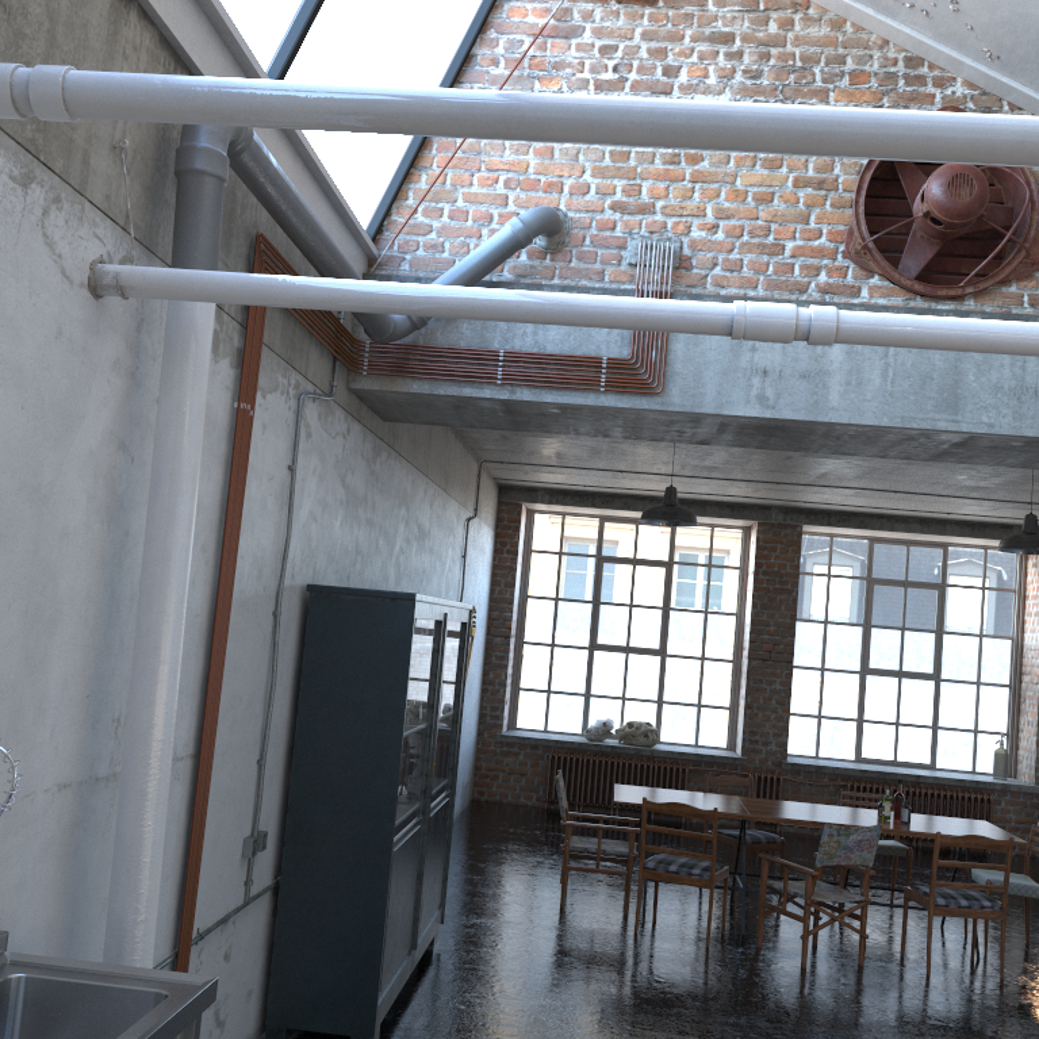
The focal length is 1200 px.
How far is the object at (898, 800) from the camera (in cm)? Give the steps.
Edges: (901, 781), (894, 821)
True span ~ 32.3 cm
Span in the image = sqrt((901 - 894)**2 + (821 - 781)**2) = 41 px
Distance from the camera = focal length * true span / span in the image = 1200 * 32.3 / 41 = 945.4 cm
